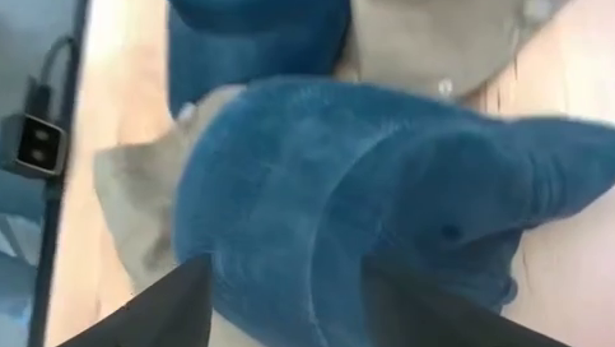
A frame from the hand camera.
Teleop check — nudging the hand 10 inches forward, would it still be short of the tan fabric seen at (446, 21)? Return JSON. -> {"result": false}
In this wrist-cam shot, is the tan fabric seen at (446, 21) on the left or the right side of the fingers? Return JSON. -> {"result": "right"}
